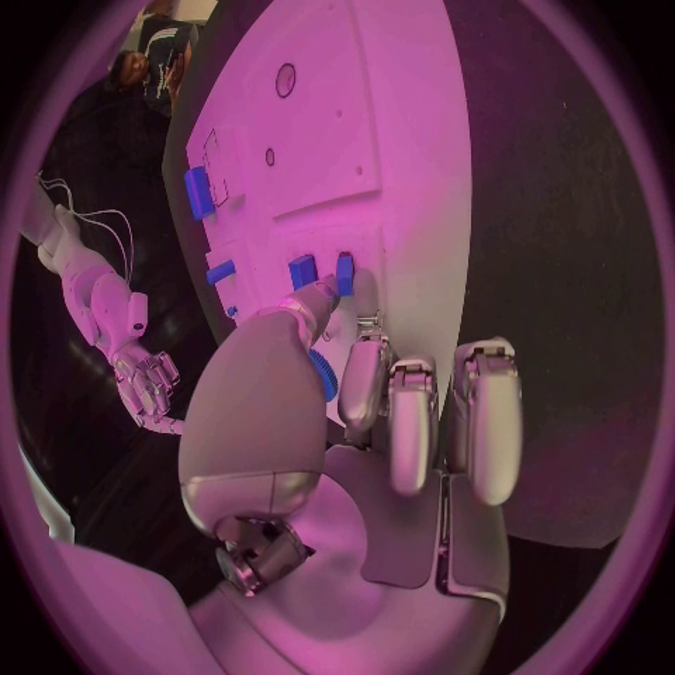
[request] Where in the image do you see a blue cylinder, and how far from the camera (in centimeters)?
[reply] (x=197, y=190), 18.5cm
[request] Work out how far the small blue peg at (x=343, y=272) is from point (x=318, y=156). In centimeters, please. Leave out the unit.
[reply] 6.6
